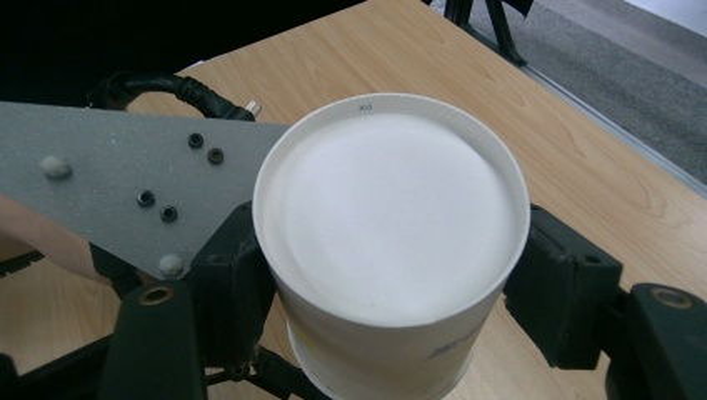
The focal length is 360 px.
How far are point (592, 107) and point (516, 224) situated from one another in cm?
143.5

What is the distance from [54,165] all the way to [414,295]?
92mm

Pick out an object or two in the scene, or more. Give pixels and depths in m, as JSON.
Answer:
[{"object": "top cup", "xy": [392, 225], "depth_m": 0.076}]

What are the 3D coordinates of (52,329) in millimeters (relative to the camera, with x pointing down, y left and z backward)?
(106, 245, -293)

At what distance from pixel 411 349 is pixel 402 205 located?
2.9cm

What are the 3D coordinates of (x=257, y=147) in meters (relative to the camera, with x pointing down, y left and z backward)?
(-0.016, 0.030, -0.114)

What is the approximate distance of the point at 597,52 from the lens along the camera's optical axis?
4.536 feet

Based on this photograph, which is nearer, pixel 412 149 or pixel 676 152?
pixel 412 149

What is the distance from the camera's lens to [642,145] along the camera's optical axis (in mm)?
1103

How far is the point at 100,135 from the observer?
97 mm

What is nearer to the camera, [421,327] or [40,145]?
[421,327]

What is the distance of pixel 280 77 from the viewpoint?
453mm

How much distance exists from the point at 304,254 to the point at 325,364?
2.8cm

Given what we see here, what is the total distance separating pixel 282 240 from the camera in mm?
74

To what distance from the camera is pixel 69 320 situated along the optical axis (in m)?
0.296

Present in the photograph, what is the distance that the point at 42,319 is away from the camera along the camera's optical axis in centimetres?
29.8

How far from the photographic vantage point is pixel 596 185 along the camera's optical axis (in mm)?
337

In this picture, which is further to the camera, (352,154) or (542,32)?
(542,32)
